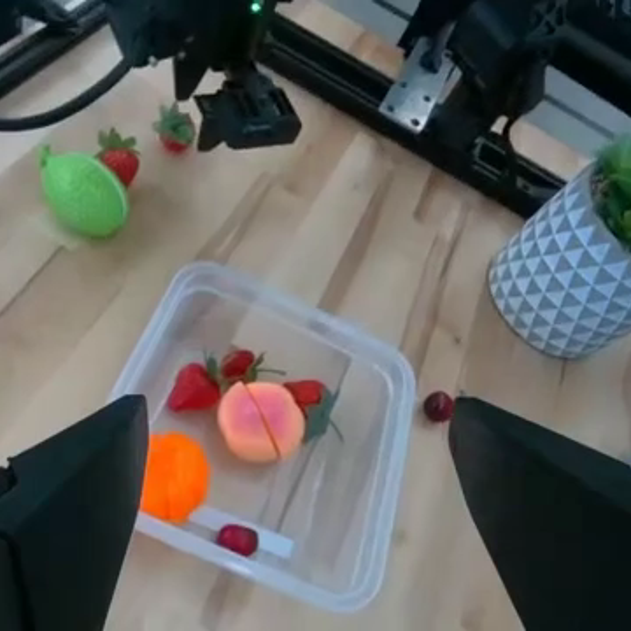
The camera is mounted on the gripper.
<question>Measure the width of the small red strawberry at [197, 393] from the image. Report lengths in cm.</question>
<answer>roughly 2.9 centimeters</answer>
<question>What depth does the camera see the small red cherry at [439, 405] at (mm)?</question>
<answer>The small red cherry at [439, 405] sits about 432 millimeters away.</answer>
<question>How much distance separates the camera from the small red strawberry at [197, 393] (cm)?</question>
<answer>Close to 37.6 centimeters.</answer>
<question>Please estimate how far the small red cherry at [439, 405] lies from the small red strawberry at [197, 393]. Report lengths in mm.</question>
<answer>They're about 188 millimeters apart.</answer>
